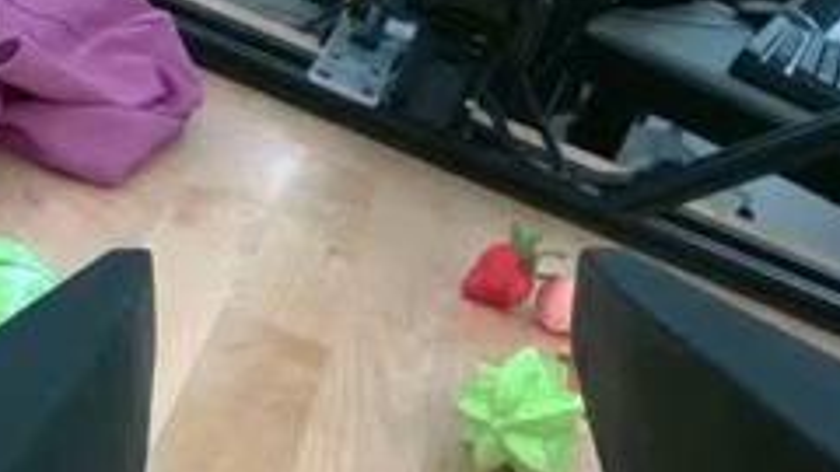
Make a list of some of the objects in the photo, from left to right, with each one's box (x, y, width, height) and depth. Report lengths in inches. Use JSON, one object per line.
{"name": "red strawberry", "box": [462, 227, 77, 84], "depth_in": 22.9}
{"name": "red strawberry", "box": [536, 276, 38, 60], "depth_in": 23.0}

